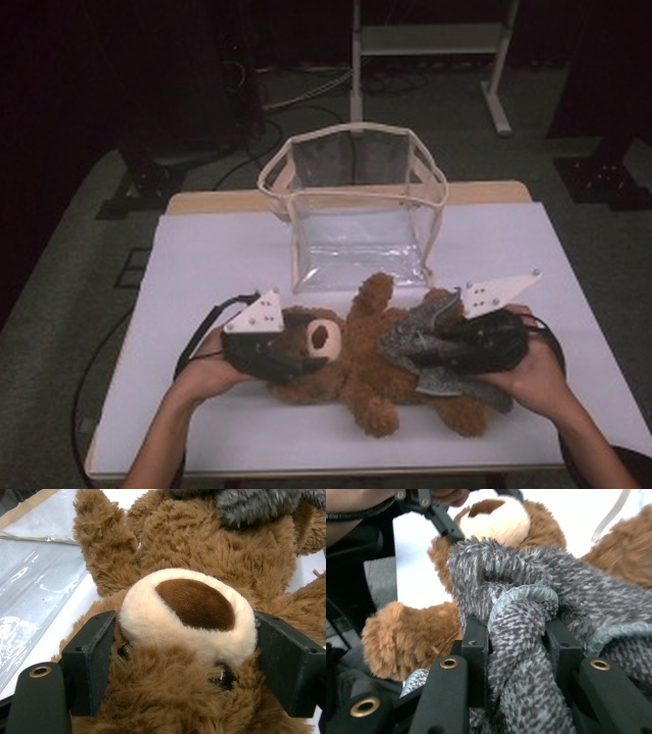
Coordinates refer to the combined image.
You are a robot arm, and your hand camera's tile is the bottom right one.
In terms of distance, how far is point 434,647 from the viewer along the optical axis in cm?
15.2

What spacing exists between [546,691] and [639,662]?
4.1 centimetres

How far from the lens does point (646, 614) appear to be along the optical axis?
9.3cm

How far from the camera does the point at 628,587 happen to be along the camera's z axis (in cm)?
10.6

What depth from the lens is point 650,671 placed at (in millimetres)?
81

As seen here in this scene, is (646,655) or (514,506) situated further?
(514,506)

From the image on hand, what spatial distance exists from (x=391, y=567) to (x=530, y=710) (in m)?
1.68

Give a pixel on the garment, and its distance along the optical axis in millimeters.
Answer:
(519,627), 82 millimeters

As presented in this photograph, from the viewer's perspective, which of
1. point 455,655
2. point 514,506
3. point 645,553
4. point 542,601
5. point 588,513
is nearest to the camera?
point 455,655

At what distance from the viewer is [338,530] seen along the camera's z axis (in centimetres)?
34.9

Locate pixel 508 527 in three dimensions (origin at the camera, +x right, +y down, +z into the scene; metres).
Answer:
(0.016, -0.072, 0.188)

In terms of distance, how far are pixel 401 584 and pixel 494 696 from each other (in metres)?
0.30

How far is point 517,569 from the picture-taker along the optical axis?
3.96 inches

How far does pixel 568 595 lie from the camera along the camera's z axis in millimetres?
106

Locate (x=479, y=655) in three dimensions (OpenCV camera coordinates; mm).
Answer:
(-3, 15, 74)

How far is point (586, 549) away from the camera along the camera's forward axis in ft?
1.02

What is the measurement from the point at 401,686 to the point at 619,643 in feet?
1.08

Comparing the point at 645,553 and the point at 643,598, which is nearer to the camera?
the point at 643,598
